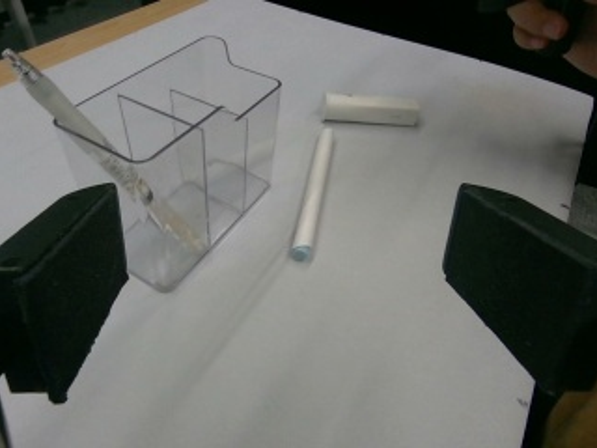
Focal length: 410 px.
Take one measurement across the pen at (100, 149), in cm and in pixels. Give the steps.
Real size ≈ 14.1 cm
Opposite edges: (5, 50), (198, 250)
Size in pixels = √((198 − 5)² + (250 − 50)²) = 278 px
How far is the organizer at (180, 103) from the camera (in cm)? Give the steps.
Real size ≈ 11.4 cm
Opposite edges: (141, 69), (233, 225)
Size in pixels = √((233 − 141)² + (225 − 69)²) = 181 px
Distance from the camera = focal length × real size ÷ size in pixels = 410 × 11.4 ÷ 181 = 25.8 cm
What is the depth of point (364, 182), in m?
0.33
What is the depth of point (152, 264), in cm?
23.6
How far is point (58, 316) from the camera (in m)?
0.07
